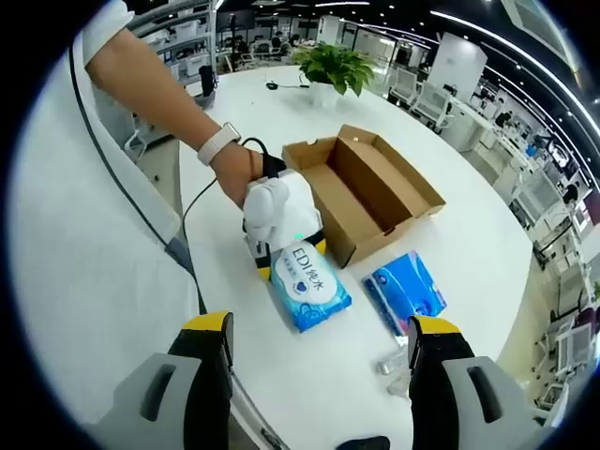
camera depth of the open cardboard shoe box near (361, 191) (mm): 478
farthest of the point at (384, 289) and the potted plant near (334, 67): potted plant near (334, 67)
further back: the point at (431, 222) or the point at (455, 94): point at (455, 94)
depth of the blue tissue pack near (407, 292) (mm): 293
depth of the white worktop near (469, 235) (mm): 469
